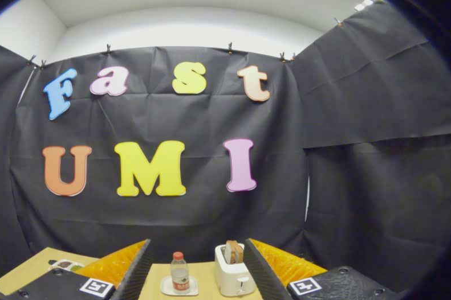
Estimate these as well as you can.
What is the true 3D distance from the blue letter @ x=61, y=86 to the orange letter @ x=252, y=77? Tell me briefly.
Around 122.1 centimetres, point to point.
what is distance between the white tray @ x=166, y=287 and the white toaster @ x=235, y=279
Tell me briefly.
Straight line: 27.8 centimetres.
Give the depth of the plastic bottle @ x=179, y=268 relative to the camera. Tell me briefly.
Roughly 46.5 centimetres.
